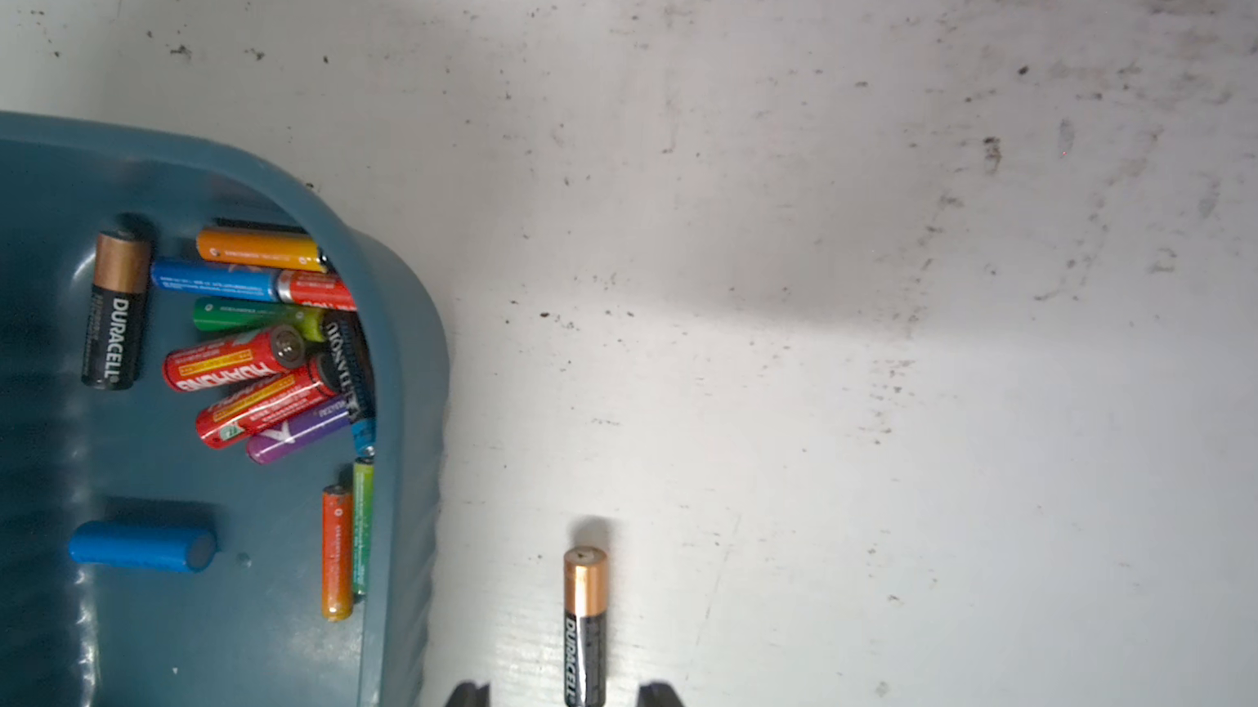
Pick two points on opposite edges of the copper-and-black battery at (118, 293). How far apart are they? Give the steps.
Actual size ≈ 4.9 cm
Endpoints: (107, 389), (126, 234)
Size in pixels = sqrt((126 - 107)^2 + (389 - 234)^2) = 156 px
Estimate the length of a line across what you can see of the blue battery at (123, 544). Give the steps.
Actual size ≈ 5.1 cm
Endpoints: (70, 540), (214, 552)
Size in pixels = sqrt((214 - 70)^2 + (552 - 540)^2) = 144 px
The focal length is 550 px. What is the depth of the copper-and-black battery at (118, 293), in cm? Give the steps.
Distance = focal length * actual size / size in pixels = 550 * 4.9 / 156 = 17.3 cm
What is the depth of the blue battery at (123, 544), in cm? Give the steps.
Distance = focal length * actual size / size in pixels = 550 * 5.1 / 144 = 19.5 cm
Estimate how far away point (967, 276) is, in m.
0.152
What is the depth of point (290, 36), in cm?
16.8
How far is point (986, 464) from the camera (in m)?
0.158
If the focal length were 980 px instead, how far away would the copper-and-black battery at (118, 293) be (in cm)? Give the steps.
Distance = focal length * actual size / size in pixels = 980 * 4.9 / 156 = 30.8 cm
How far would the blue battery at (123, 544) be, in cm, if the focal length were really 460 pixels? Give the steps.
Distance = focal length * actual size / size in pixels = 460 * 5.1 / 144 = 16.3 cm
